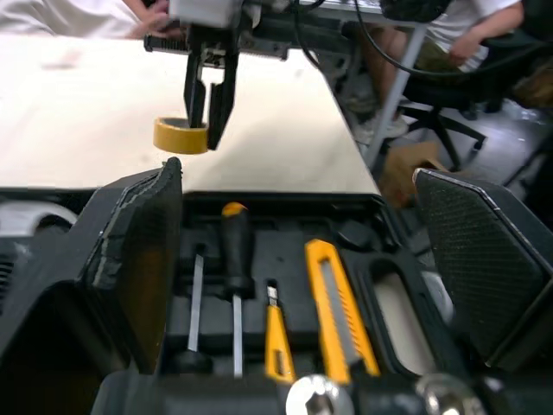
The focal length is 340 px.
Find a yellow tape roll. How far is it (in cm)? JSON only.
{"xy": [169, 142], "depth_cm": 26.1}
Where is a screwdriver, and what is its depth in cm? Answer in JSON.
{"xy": [237, 233], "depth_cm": 27.2}
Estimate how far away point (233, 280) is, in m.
0.244
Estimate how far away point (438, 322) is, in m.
0.234
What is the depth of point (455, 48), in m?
1.107
